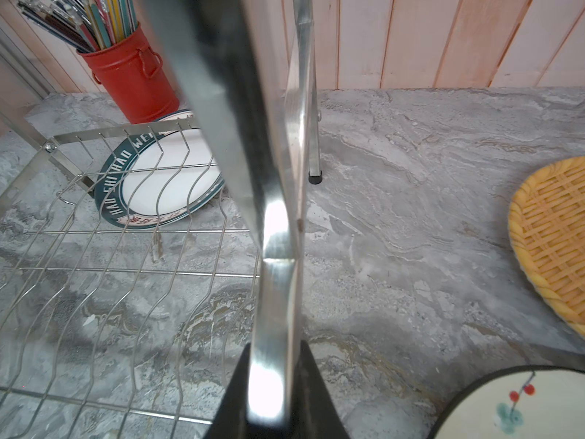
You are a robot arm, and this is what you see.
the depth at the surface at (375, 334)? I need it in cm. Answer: 20.0
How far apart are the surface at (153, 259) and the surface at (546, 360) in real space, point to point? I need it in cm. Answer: 33.9
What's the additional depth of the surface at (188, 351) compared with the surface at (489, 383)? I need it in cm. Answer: 4.7
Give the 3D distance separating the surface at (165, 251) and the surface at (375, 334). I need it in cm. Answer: 22.2
